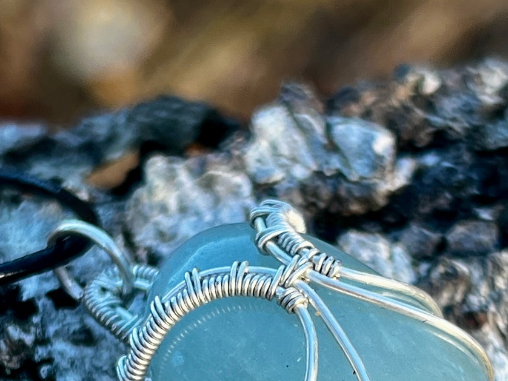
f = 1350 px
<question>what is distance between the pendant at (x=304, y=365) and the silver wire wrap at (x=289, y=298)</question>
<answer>0.6 centimetres</answer>
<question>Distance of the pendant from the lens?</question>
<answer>10.9 centimetres</answer>
